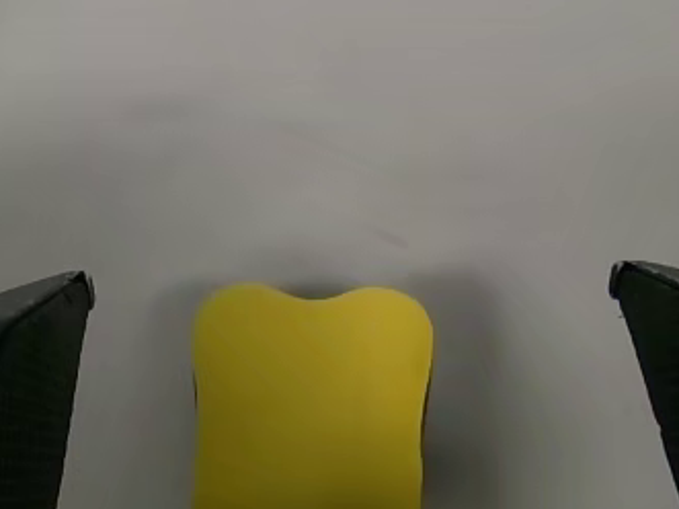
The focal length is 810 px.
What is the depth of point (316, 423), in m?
0.11
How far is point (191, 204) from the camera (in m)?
0.14
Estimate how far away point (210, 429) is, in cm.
10.9
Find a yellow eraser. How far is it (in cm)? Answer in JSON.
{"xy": [308, 485], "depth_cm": 10.6}
